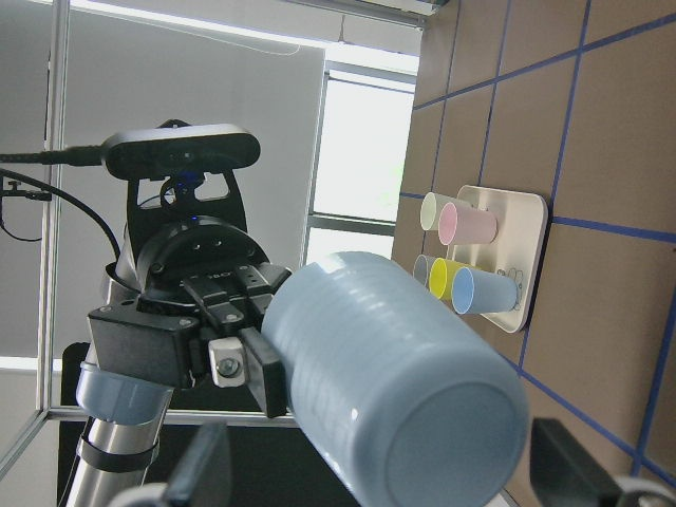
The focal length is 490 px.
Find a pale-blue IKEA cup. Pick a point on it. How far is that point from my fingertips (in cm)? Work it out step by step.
Where the fingertips would meet: pixel (377, 434), depth: about 16.0 cm
Pale-blue IKEA cup: pixel (480, 290), depth: about 75.3 cm
Forward = object depth - fingertip depth = 75.3 - 16.0 = 59.3 cm
Right of the fingertips: about 19.9 cm
Down from the fingertips: about 0.2 cm
Straight-line distance = sqrt(forward^2 + right^2 + down^2) = sqrt(59.3^2 + 19.9^2 + 0.2^2) = 62.6 cm
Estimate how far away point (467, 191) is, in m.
0.987
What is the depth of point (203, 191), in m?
0.319
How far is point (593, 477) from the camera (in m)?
0.112
